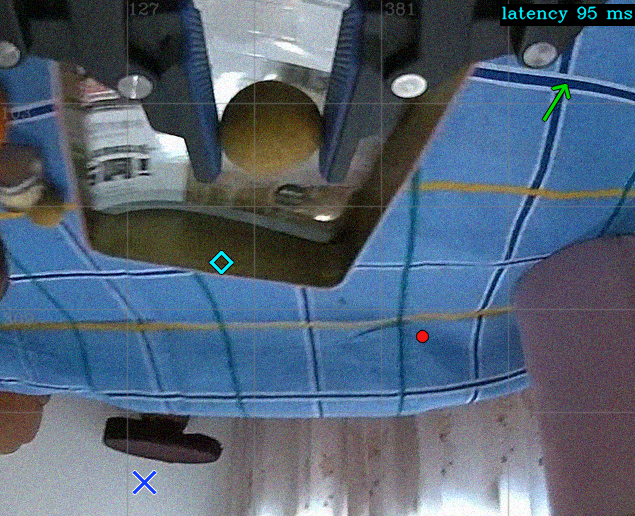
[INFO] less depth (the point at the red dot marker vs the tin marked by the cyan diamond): the tin marked by the cyan diamond
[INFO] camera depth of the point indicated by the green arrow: 18.2 cm
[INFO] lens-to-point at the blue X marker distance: 212.9 cm
